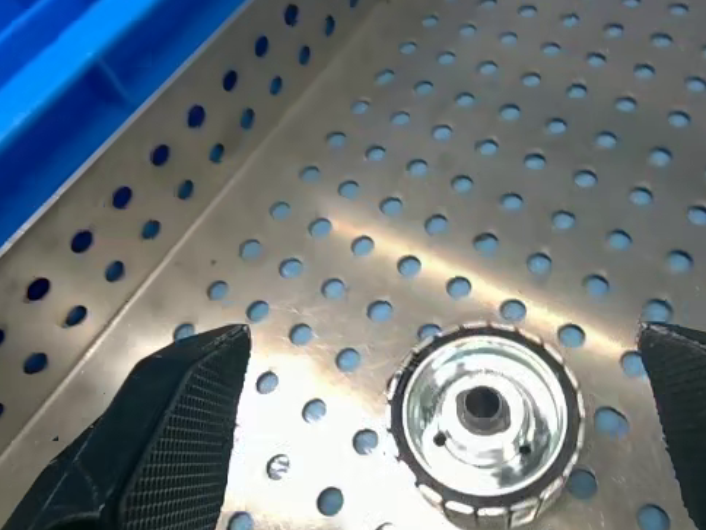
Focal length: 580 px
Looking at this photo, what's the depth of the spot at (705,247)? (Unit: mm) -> 170
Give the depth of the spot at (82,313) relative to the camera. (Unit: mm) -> 176
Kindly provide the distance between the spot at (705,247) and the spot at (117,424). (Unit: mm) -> 170
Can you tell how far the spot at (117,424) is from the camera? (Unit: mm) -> 68
